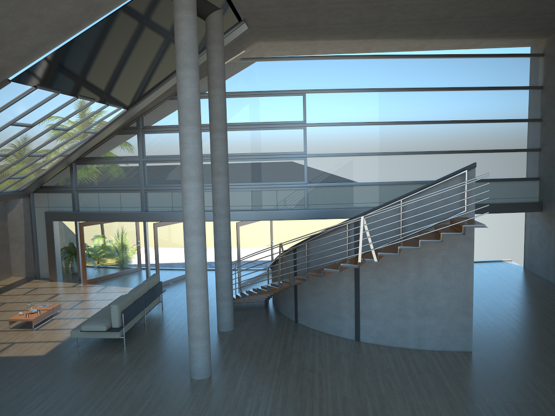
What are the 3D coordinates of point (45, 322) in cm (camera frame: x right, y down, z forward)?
(-560, 277, 1161)

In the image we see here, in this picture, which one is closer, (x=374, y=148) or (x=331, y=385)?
(x=331, y=385)

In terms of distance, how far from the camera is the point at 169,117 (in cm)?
1439

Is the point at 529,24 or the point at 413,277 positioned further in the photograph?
the point at 529,24

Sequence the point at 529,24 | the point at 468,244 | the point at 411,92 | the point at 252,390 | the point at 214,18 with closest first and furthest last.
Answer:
1. the point at 252,390
2. the point at 468,244
3. the point at 214,18
4. the point at 529,24
5. the point at 411,92

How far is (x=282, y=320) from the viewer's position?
11.3 meters

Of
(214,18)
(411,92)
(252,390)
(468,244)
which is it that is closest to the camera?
(252,390)

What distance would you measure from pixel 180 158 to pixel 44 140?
565 centimetres

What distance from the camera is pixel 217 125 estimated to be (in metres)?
10.2

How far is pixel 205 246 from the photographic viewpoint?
8.29 meters

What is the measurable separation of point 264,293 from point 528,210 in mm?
8902

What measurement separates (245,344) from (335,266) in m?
2.64

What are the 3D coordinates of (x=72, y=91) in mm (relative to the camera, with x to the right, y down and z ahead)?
(-4232, -2410, 9916)

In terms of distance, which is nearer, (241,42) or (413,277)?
(413,277)

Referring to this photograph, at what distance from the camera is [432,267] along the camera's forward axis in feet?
30.2

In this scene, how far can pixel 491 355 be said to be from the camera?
9.11m

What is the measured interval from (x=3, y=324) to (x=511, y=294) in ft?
42.6

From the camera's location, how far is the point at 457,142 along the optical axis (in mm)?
14466

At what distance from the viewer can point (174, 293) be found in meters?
13.8

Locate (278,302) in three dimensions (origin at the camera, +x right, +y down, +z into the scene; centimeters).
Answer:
(3, 237, 1202)

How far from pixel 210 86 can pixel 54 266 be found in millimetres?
9033

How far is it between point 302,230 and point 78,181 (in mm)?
12662

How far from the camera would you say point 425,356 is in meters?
9.11
